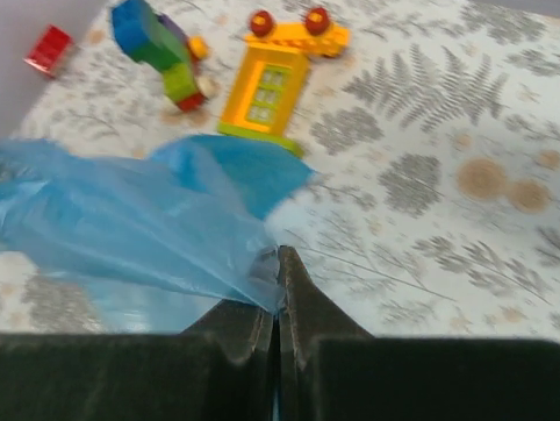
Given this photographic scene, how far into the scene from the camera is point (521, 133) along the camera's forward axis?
15.87 inches

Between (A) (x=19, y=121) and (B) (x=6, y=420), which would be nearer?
(B) (x=6, y=420)

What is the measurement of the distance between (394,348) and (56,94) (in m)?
0.730

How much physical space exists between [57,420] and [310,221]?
0.420m

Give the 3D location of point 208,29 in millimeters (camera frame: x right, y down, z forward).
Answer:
(-93, -236, 589)

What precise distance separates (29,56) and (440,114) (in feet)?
1.846

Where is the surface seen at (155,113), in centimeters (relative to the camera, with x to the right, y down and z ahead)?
(-15.7, -12.3, 57.4)

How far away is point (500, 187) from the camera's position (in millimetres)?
394

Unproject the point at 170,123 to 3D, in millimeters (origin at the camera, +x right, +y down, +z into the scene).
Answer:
(-134, -106, 558)

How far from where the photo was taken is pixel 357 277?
1.357 feet

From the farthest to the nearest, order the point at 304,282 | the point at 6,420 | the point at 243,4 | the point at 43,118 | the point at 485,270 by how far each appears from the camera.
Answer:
the point at 43,118 > the point at 243,4 > the point at 485,270 > the point at 304,282 > the point at 6,420

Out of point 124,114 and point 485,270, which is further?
point 124,114

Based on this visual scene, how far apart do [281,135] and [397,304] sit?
211 mm

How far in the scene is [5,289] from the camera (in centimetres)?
56.5

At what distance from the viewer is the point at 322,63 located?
0.506 metres

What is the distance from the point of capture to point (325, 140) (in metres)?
0.471

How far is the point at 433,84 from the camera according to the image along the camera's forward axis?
44.9cm

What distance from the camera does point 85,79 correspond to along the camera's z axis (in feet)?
2.118

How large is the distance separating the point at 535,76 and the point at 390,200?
0.176m

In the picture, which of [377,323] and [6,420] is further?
[377,323]

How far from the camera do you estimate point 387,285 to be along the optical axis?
0.402 meters

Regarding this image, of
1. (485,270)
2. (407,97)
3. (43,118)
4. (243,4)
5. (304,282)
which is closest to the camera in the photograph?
(304,282)

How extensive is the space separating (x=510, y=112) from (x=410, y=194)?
0.118m
